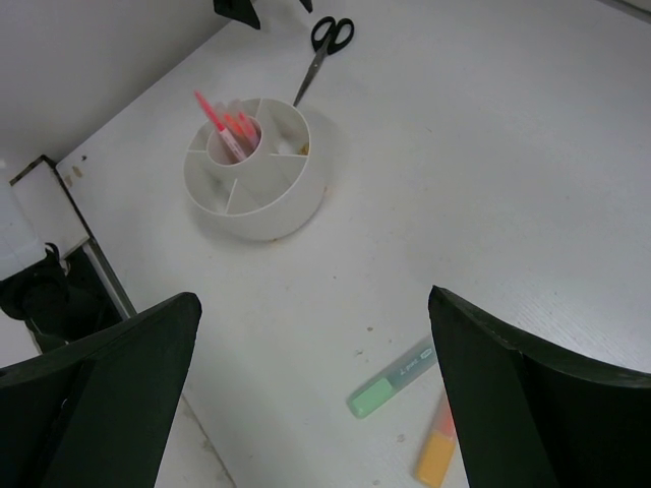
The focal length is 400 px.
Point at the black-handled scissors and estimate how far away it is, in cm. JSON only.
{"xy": [327, 45], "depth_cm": 57.9}
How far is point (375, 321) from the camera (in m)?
0.427
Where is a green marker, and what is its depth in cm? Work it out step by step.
Pixel: (419, 358)
Endpoints: (385, 368), (401, 389)
Apparent size = √((401 − 385)² + (389 − 368)²) = 26 px
Actual size ≈ 2.6 cm
Distance from the camera = focal length × actual size / apparent size = 400 × 2.6 / 26 = 40.0 cm
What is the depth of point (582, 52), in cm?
48.3
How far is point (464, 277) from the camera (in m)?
0.422
